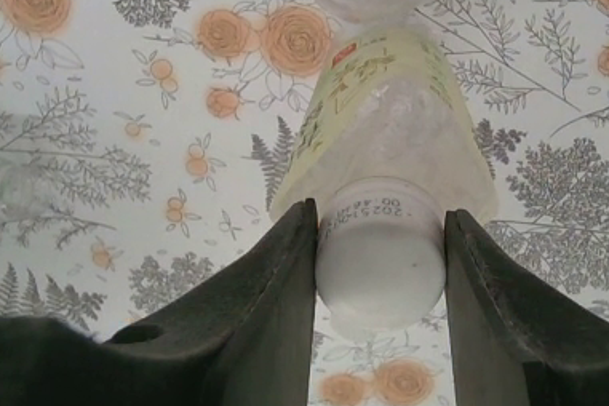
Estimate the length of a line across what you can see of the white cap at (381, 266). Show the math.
Real size ~ 3.4 cm
Endpoints: (381, 178), (381, 330)
Apparent size = 330 - 178 = 152 px
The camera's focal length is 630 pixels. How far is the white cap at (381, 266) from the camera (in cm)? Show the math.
Depth = focal length * real size / apparent size = 630 * 3.4 / 152 = 14.1 cm
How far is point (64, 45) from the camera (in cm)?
35.4
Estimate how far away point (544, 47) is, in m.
0.341
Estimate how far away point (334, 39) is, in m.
0.345
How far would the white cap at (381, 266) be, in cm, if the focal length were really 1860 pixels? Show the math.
Depth = focal length * real size / apparent size = 1860 * 3.4 / 152 = 41.6 cm
